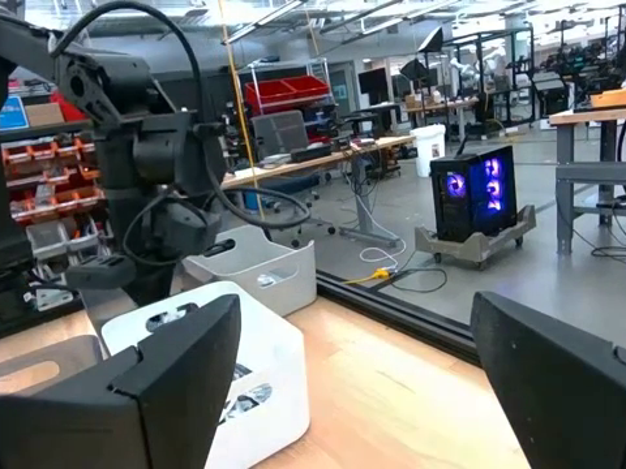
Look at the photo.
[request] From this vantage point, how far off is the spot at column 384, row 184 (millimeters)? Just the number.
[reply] 4335
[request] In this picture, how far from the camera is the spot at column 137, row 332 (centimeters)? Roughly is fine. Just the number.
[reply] 36
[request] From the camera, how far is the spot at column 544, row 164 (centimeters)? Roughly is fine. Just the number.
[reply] 390
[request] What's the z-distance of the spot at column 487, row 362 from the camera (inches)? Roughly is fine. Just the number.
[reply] 4
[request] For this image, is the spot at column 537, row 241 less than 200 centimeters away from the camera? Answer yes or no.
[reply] No
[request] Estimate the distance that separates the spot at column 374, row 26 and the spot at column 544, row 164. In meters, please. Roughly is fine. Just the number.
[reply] 2.19
